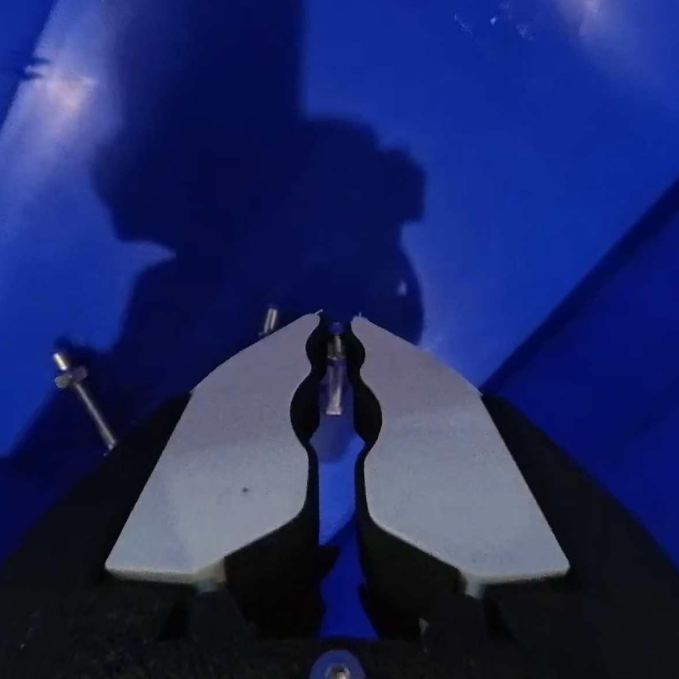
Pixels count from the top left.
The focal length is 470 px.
**Question:** Who's farther from the camera here, the point at column 371, row 287 or the point at column 429, row 451?
**Answer:** The point at column 371, row 287

**Question:** Camera distance of the small silver bolt at column 333, row 380?
**Answer:** 137 mm

**Question:** Need depth of the blue bin at column 563, row 138 from the camera.
**Answer:** 152 mm

**Question:** Which is farther away in this picture, the point at column 140, row 546 or the point at column 152, row 433?
**Answer:** The point at column 152, row 433

**Question:** From the camera, how far is the point at column 615, row 419?
**Answer:** 146 mm

